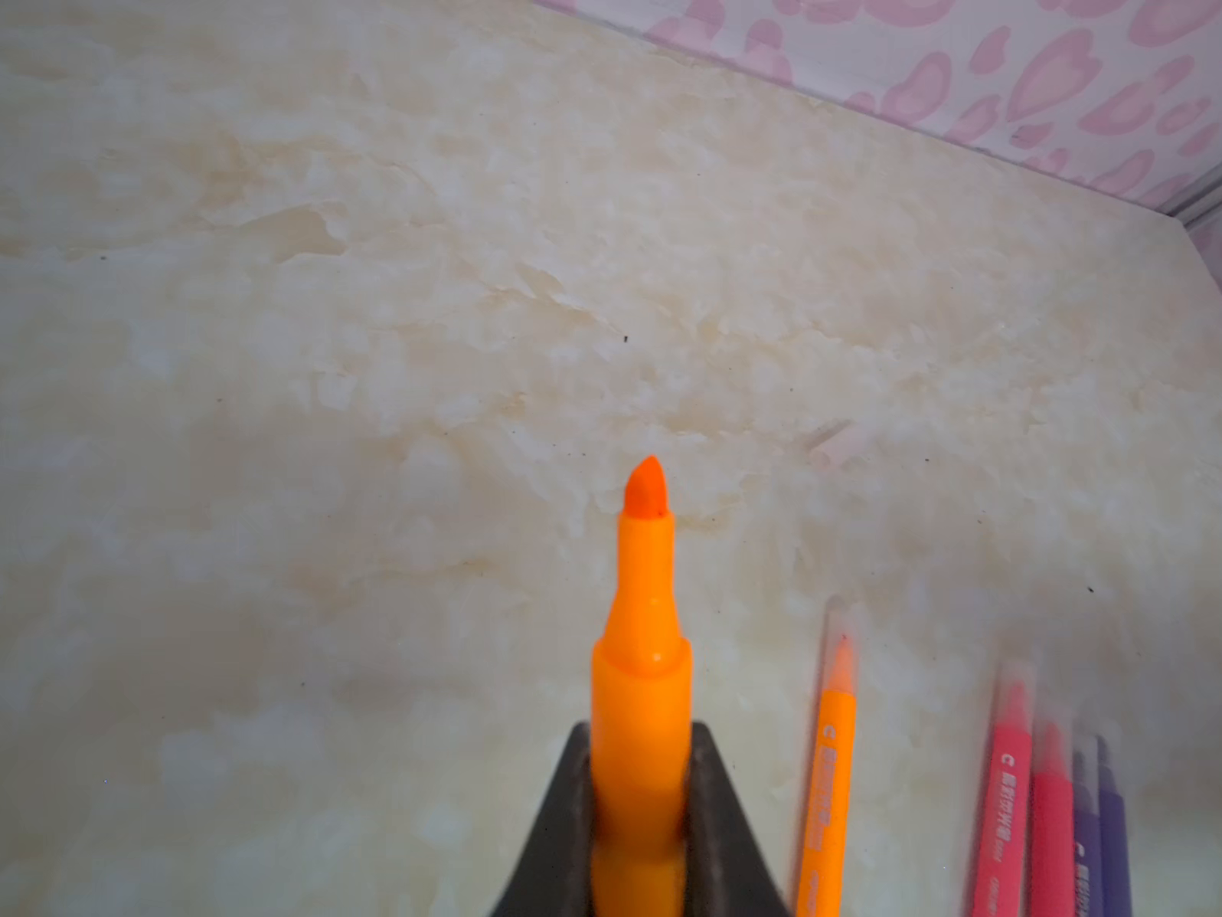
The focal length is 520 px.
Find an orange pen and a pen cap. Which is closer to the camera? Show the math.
Orange pen: at (642, 649), depth ~ 7.0 cm
Pen cap: at (841, 640), depth ~ 25.6 cm
Comparison: 7.0 < 25.6
Answer: orange pen
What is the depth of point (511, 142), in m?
0.306
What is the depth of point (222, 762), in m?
0.168
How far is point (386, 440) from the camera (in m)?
0.221
